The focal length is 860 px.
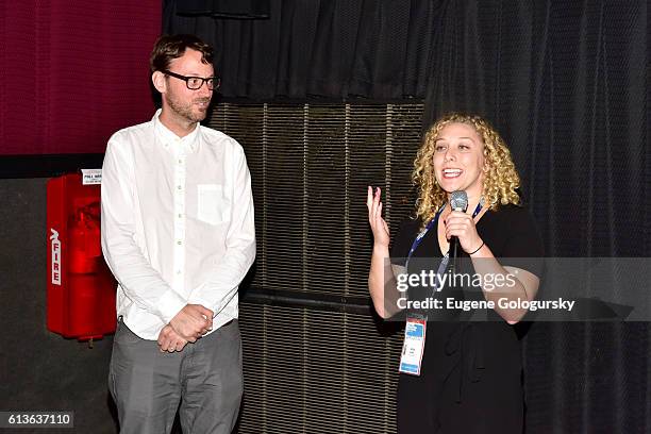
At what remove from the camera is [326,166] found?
4594 mm

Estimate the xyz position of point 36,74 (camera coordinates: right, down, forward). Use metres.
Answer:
(-1.45, -0.71, 4.31)

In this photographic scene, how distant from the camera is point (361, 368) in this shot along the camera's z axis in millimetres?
4555

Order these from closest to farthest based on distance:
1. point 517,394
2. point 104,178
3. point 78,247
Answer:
point 517,394 → point 104,178 → point 78,247

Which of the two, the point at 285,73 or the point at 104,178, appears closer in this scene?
the point at 104,178

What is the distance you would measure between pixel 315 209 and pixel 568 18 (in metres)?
1.62

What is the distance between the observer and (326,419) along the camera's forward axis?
469cm

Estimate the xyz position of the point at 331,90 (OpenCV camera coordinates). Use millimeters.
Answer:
(31, -663, 4516)

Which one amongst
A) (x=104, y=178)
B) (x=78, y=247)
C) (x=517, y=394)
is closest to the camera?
(x=517, y=394)

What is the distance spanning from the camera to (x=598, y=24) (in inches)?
152

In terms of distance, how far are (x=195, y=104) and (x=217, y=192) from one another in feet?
1.28

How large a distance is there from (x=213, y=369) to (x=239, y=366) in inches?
6.9

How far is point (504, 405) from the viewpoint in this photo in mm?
2938

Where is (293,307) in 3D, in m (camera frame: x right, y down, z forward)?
(-0.18, 0.50, 4.74)

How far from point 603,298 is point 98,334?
8.38 ft

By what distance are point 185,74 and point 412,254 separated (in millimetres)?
1275

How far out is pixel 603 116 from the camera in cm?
388

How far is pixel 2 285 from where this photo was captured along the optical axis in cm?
420

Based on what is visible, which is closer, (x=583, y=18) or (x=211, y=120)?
(x=583, y=18)

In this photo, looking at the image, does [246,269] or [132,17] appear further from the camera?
[132,17]

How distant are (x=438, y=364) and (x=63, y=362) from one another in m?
2.38

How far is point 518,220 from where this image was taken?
9.82 ft

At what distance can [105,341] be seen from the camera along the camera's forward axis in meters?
4.77
